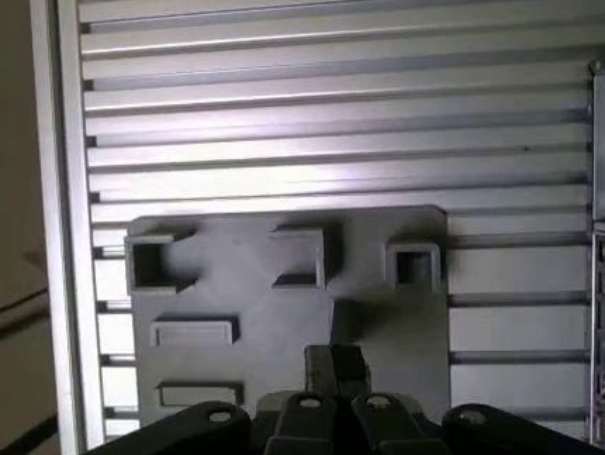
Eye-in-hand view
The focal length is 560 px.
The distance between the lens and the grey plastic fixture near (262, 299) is 38.1 cm.
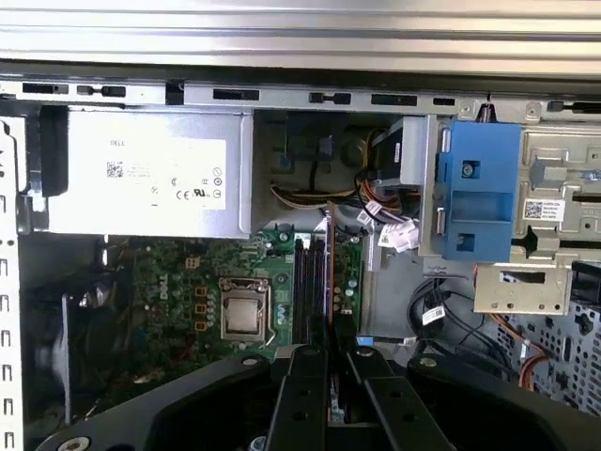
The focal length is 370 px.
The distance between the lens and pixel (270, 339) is 38.8 cm.
